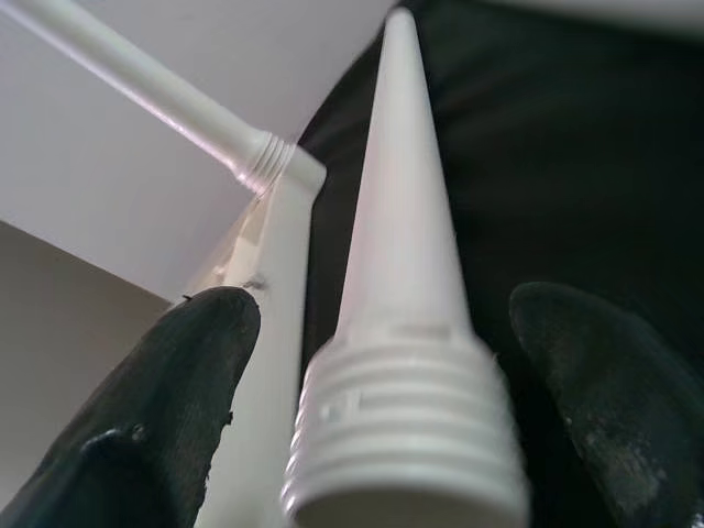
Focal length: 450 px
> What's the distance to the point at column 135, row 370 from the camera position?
Maybe 6.5 cm.
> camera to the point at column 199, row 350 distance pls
Close to 7.2 cm.
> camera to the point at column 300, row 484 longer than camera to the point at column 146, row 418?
yes
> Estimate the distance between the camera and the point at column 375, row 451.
I'd estimate 8.3 cm.
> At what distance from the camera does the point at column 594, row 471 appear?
7.3 cm from the camera.
